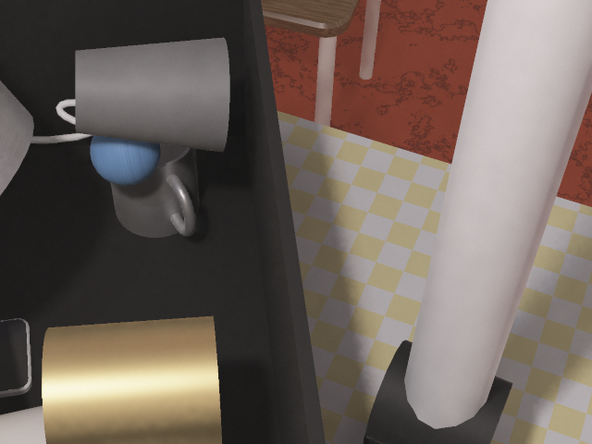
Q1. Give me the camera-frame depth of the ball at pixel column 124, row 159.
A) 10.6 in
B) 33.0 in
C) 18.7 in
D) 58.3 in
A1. B) 33.0 in

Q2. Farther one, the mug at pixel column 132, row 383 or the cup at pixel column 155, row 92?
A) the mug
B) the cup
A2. B) the cup

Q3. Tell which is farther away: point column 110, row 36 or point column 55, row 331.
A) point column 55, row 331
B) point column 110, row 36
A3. B) point column 110, row 36

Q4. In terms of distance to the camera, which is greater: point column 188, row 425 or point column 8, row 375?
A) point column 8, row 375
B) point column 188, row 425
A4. A) point column 8, row 375

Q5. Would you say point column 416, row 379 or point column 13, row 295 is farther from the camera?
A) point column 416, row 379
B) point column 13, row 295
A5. B) point column 13, row 295

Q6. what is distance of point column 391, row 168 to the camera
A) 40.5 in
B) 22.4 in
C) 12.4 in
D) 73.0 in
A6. A) 40.5 in

